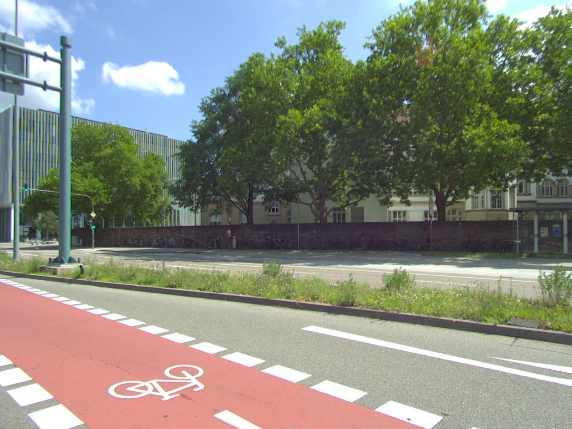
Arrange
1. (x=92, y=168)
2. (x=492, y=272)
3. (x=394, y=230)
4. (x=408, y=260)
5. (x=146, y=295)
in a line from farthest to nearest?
(x=92, y=168) > (x=394, y=230) > (x=408, y=260) > (x=492, y=272) > (x=146, y=295)

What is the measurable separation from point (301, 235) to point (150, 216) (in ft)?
101

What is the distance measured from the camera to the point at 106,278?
37.4ft

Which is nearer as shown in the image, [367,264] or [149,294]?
[149,294]

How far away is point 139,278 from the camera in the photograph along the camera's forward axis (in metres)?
11.1

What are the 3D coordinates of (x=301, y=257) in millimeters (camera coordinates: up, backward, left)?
(-2765, -27092, -1081)

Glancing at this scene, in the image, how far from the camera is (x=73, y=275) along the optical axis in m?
11.8

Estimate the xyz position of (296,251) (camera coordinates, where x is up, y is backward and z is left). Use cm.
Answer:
(-298, -3351, -92)

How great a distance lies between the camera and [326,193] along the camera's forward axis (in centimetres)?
3764

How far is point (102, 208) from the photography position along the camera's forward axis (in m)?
55.1

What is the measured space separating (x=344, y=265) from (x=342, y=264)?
715mm

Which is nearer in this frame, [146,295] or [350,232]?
[146,295]

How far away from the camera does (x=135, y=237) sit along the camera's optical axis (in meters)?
48.4

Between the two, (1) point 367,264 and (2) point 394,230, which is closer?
(1) point 367,264

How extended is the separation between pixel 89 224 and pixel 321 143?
103ft

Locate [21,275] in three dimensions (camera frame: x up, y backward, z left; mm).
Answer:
(-1926, -13692, 8495)

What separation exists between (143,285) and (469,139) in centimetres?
1916

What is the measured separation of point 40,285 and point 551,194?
70.6m

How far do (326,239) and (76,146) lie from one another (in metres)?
40.0

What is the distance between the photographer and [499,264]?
58.5 feet

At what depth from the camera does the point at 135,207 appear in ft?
196

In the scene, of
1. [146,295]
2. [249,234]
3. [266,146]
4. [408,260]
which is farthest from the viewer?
[249,234]

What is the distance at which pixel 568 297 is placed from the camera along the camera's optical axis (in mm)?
6076
